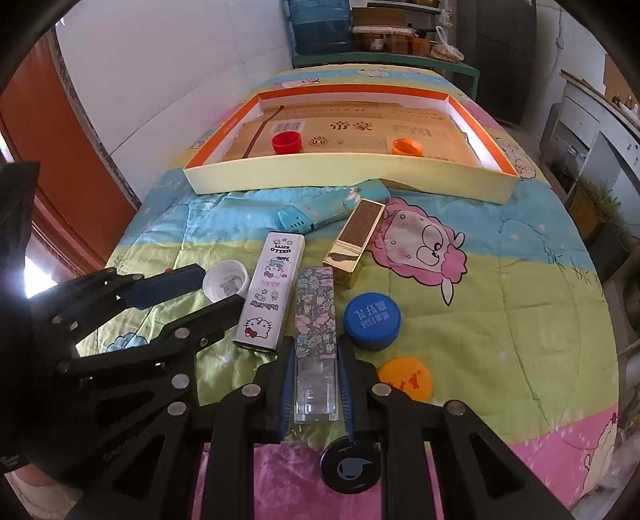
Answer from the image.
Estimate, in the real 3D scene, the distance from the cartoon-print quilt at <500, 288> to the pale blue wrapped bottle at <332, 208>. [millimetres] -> About 131 mm.
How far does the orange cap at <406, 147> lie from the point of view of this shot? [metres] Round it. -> About 0.21 m.
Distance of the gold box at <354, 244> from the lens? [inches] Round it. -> About 6 in.
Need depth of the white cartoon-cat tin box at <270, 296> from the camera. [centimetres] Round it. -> About 14 cm.
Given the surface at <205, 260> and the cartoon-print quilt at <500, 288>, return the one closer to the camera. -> The cartoon-print quilt at <500, 288>.
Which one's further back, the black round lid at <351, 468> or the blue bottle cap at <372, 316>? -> The blue bottle cap.
